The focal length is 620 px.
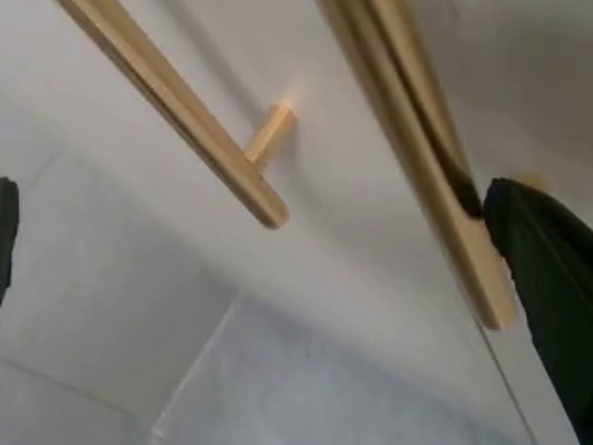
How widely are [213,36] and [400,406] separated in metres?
0.619

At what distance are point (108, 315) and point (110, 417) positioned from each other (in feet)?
0.536

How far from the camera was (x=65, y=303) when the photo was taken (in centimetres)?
63.3

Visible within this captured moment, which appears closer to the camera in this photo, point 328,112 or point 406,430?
point 328,112

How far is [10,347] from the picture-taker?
0.606 metres

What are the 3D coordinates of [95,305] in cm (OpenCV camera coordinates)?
(-22.4, 9.3, 66.7)

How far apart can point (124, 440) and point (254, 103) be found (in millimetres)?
701

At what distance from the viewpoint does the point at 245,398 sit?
2.671ft

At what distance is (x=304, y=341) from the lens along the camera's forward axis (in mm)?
818

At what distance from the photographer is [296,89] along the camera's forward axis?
0.660 feet

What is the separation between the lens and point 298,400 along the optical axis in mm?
783

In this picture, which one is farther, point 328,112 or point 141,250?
point 141,250

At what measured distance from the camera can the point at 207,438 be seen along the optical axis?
2.657 ft

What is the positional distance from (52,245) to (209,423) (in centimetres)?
35.7

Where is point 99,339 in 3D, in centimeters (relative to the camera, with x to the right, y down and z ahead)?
(-22.9, 13.6, 69.6)

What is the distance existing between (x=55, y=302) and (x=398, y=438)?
40.8 cm

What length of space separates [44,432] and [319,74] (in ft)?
2.145

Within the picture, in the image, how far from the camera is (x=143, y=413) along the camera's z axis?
0.809 m

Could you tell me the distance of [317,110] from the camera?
0.208 m

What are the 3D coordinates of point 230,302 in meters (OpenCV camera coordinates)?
(-0.093, 0.109, 0.845)
